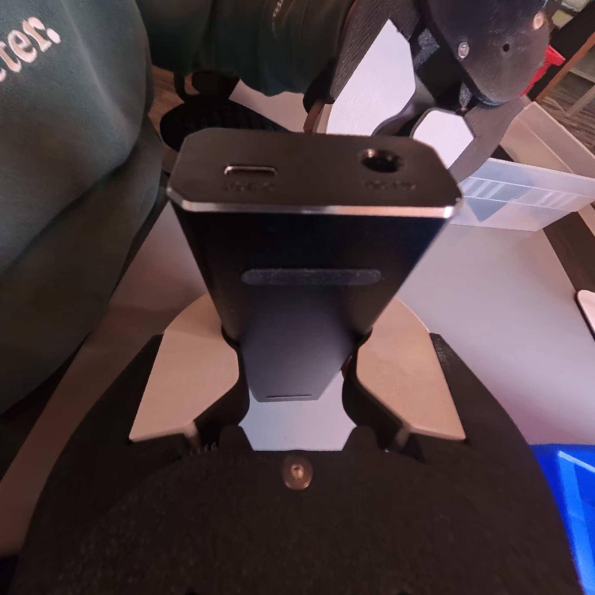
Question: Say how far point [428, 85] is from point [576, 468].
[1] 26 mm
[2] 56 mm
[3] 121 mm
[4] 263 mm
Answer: 4

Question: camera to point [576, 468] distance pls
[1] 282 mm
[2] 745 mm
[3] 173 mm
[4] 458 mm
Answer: 3

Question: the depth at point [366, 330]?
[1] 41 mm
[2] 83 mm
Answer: 2

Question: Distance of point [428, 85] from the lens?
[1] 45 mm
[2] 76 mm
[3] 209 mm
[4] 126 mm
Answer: 4

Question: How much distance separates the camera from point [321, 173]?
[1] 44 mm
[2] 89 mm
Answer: 1

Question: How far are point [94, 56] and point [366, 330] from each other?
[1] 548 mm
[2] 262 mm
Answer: 2

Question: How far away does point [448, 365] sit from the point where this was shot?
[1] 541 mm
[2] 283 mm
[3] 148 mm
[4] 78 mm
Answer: 4

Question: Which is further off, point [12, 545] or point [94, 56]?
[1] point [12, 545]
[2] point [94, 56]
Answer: 2

